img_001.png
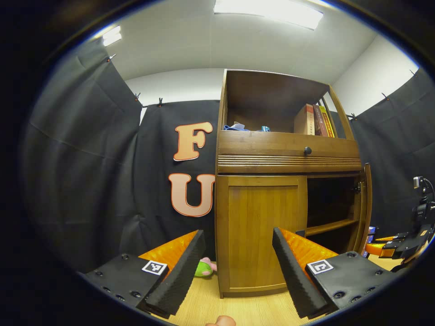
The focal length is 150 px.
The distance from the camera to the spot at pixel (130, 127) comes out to 94.3 centimeters.
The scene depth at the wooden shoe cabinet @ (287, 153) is 41.3 centimeters.
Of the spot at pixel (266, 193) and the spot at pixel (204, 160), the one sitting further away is the spot at pixel (204, 160).
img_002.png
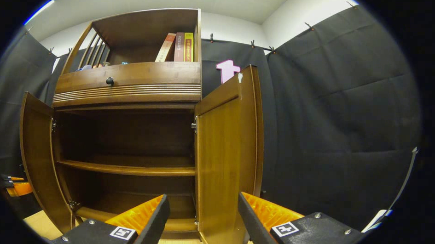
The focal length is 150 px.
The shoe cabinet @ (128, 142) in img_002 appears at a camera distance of 71.7 centimeters.
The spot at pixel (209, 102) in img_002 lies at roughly 32.0 centimeters from the camera.
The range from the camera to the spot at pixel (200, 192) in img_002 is 39.7 centimeters.
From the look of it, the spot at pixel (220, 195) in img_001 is 40.5 centimeters from the camera.
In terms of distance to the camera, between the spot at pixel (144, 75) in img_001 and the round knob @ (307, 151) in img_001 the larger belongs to the spot at pixel (144, 75) in img_001.
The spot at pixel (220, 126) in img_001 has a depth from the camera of 48.8 centimeters.
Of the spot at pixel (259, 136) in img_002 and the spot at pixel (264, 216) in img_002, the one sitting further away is the spot at pixel (259, 136) in img_002.
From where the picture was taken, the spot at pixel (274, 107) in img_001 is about 85.2 centimeters away.
